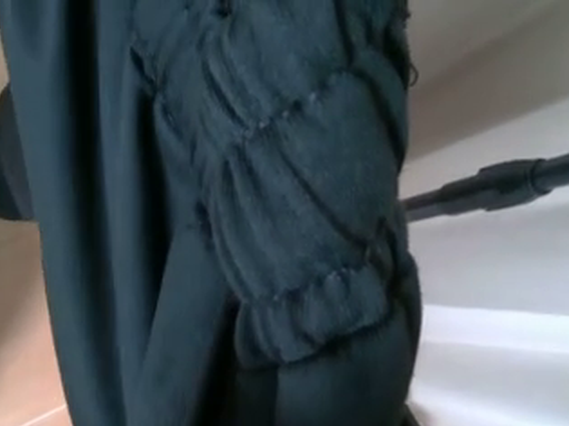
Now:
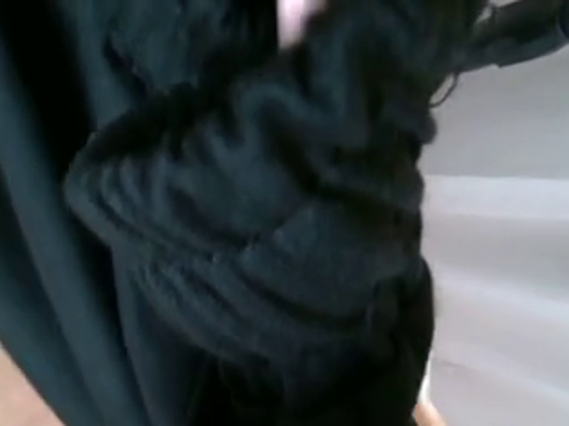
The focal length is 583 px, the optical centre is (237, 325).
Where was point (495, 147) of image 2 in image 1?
[489, 283]
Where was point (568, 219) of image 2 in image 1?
[554, 349]
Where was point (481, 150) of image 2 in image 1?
[476, 285]
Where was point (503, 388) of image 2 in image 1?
out of view
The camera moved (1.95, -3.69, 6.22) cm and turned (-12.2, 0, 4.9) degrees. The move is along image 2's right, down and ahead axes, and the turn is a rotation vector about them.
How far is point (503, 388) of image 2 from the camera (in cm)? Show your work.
Same point in image 1: out of view, so can't triangulate
Estimated depth ≈ 103.7 cm
